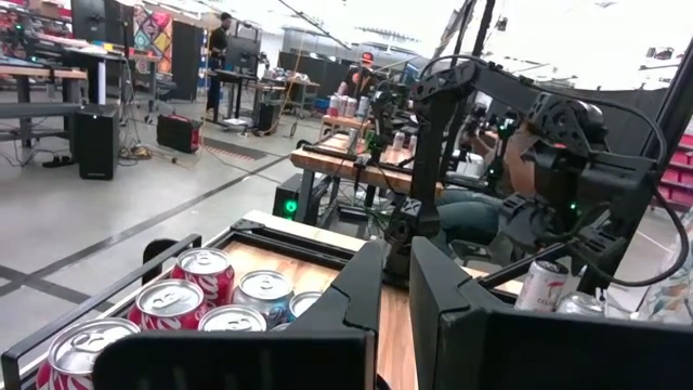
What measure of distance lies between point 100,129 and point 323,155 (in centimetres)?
239.2

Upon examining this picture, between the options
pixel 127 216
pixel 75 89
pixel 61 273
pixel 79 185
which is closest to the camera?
pixel 61 273

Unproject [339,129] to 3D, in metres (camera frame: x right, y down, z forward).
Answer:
(-0.063, -0.470, 2.417)

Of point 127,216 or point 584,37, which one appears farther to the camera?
point 584,37

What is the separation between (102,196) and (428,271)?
3425 millimetres

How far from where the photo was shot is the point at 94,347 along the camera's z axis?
24.5 centimetres

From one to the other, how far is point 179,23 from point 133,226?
379.0cm

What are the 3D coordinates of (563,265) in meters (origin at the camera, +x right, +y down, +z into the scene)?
(0.371, 0.117, 0.600)

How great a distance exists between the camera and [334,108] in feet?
7.618

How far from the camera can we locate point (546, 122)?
0.486 m

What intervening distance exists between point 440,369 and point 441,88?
61.1 centimetres

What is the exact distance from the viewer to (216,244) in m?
0.715

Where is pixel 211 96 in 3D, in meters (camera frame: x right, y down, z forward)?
(-2.137, -1.574, 5.452)

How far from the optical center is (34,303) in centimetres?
162.7

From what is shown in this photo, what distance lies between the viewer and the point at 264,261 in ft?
2.372

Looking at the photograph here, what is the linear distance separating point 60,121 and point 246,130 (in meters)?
2.607

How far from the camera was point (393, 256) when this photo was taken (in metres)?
0.724

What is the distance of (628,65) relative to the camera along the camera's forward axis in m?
4.115

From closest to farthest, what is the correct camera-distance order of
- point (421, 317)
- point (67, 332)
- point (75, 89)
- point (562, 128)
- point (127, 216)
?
1. point (421, 317)
2. point (67, 332)
3. point (562, 128)
4. point (127, 216)
5. point (75, 89)

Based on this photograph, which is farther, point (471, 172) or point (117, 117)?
point (117, 117)

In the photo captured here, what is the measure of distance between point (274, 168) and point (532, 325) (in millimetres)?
4619

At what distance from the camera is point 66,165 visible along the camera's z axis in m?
3.325

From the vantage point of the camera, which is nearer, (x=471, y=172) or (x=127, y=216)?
(x=471, y=172)
